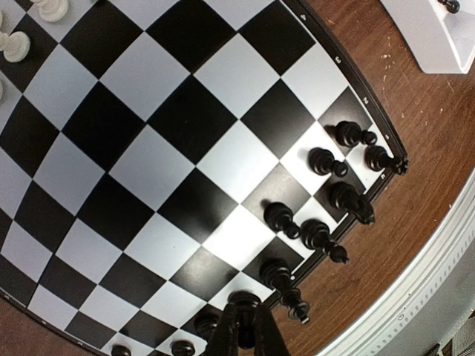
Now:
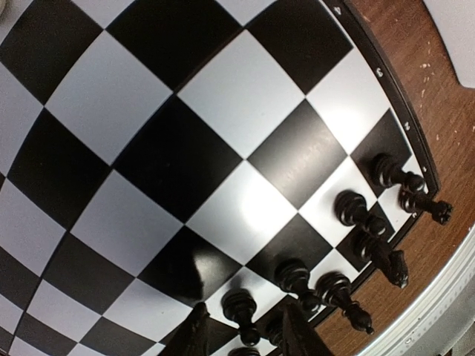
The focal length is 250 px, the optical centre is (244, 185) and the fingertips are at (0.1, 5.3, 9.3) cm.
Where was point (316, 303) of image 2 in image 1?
[297, 231]
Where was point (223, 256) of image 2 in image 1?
[223, 195]
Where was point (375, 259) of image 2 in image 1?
[346, 205]
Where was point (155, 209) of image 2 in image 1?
[175, 154]
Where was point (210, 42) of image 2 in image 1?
[214, 41]
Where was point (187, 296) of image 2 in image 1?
[195, 230]
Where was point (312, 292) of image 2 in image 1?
[293, 223]
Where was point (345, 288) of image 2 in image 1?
[324, 231]
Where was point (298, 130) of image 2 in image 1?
[277, 101]
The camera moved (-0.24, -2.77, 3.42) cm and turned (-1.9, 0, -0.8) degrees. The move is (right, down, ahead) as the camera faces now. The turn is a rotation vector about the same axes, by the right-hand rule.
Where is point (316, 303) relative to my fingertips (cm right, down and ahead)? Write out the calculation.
Same point in image 1: (297, 231)
Lens distortion: too large to triangulate
Depth by eye ≈ 8.9 cm
Right of the camera ≈ 2.9 cm
Down from the camera ≈ 4.7 cm
From the fingertips = (right, down, depth) - fingertips = (2.9, 4.7, 8.9) - (0.1, 5.3, 9.3) = (2.8, -0.6, -0.4) cm
Would the fingertips close on that exact spot? maybe
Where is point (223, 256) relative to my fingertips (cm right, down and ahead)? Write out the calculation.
Same point in image 1: (223, 195)
Lens distortion: small
With the camera's turn undone = (223, 195) rotated by (1.9, 0, 0.8) degrees = (223, 186)
Shift in y = 186 - 256 = -70 px
Pixels from centre = 186 - 185 = 1 px
Depth = (focal length × move down - pixels from centre × move ahead) / shift = (250 × (-2.77) - 1 × 3.42) / (-70) = (-692.5 - 3.42) / (-70) = -695.92 / (-70) = 9.9 cm
Right of the camera = (x - centre x) × depth / focal length = (223 - 244) × 9.9 / 250 = -0.8 cm
Down from the camera = (y - centre y) × depth / focal length = (256 - 185) × 9.9 / 250 = 2.8 cm
From the fingertips = (right, down, depth) - fingertips = (-0.8, 2.8, 9.9) - (0.1, 5.3, 9.3) = (-0.9, -2.5, 0.6) cm
Would the fingertips close on that exact spot? no
